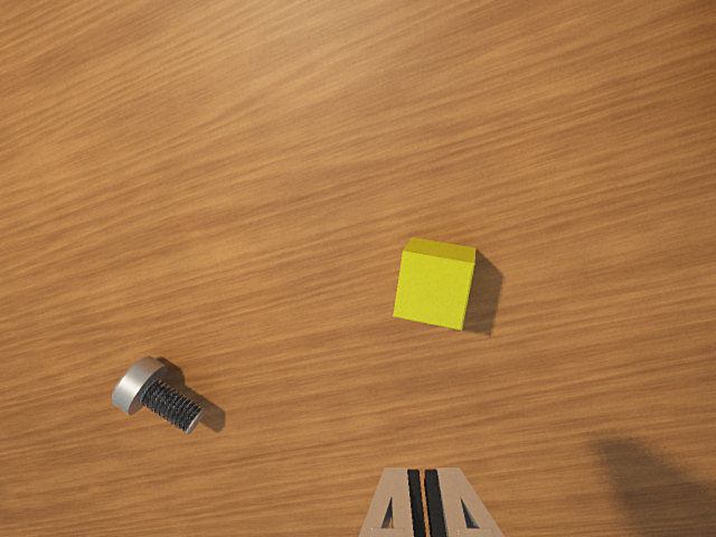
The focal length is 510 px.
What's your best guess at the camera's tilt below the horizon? 70°
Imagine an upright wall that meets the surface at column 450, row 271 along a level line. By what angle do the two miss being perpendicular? 0°
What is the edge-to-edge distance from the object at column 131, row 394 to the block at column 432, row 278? 124 mm
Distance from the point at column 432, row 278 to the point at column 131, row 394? 166 mm
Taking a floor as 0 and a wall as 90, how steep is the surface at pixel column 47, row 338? 0°
